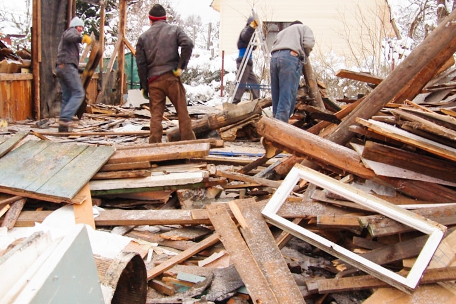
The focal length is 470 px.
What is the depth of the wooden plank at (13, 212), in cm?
416.0
